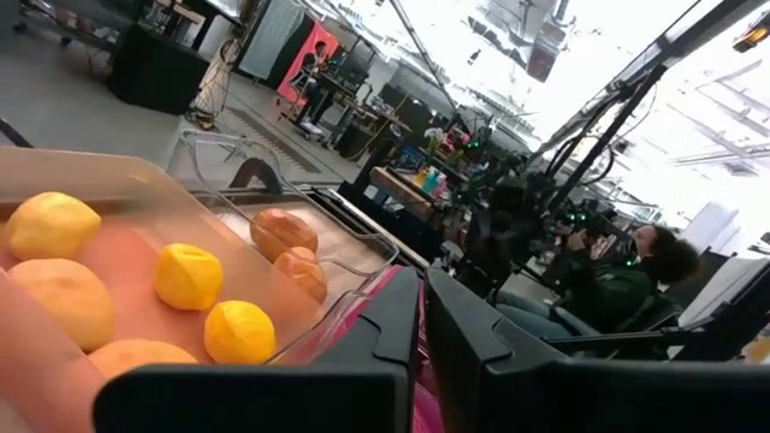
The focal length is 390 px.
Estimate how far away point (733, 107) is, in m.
3.798
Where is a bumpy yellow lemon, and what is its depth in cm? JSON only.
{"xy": [188, 272], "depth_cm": 32.3}
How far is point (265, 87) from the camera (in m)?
5.853
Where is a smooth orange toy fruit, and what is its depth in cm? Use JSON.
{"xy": [63, 284], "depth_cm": 22.7}
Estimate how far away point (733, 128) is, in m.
4.005
